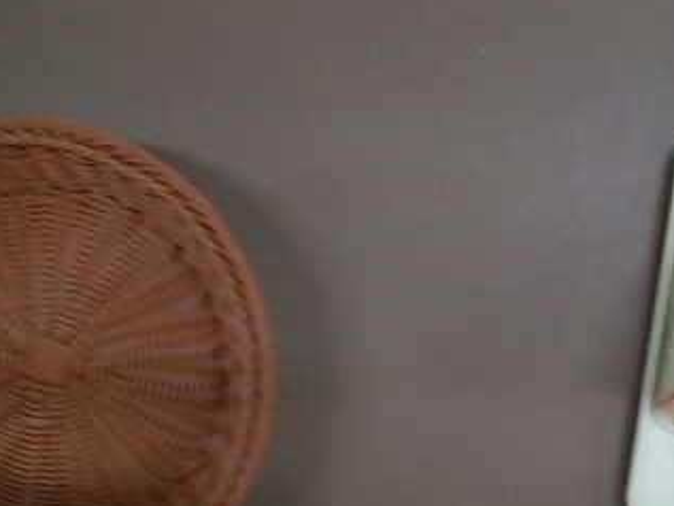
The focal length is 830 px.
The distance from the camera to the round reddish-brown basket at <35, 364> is 520mm.
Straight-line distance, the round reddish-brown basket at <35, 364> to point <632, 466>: 384mm.
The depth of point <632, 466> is 507mm.
